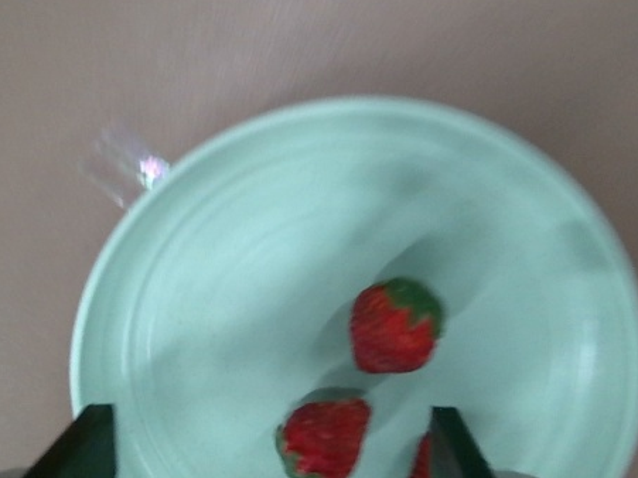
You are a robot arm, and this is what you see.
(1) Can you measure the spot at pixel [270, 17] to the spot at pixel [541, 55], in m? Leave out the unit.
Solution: 0.098
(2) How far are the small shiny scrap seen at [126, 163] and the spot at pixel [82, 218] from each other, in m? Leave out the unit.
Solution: 0.027
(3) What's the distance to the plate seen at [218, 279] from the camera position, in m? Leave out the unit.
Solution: 0.202
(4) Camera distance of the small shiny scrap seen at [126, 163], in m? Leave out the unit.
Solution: 0.200
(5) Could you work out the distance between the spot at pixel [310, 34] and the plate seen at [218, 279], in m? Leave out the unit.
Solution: 0.094
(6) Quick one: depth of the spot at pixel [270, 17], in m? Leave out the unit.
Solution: 0.190
